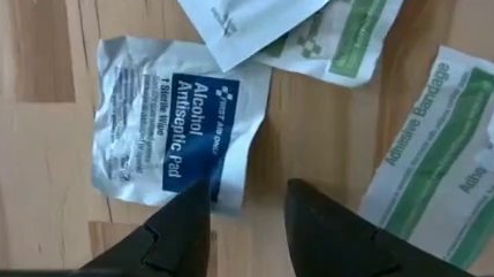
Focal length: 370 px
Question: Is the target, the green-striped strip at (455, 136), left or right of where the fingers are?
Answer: Right

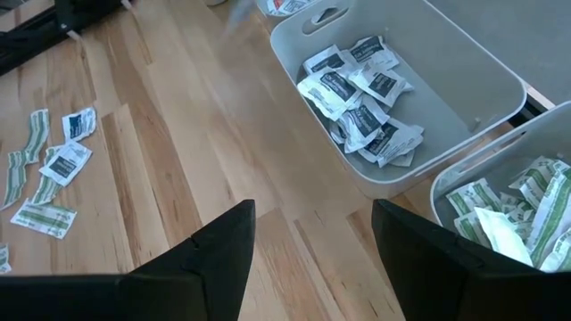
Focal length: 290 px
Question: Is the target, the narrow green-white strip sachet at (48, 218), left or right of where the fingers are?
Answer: Left

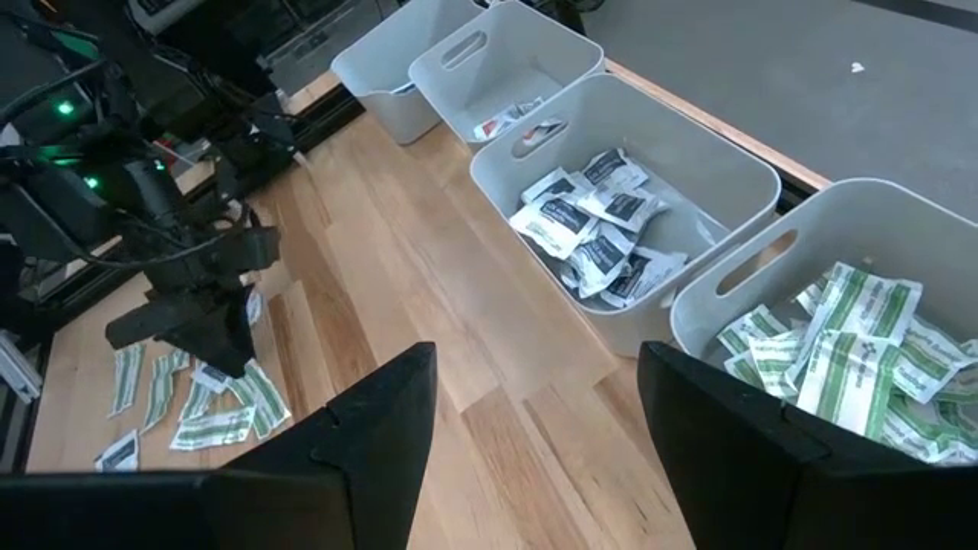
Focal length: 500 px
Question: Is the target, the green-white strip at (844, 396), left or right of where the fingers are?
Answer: Right

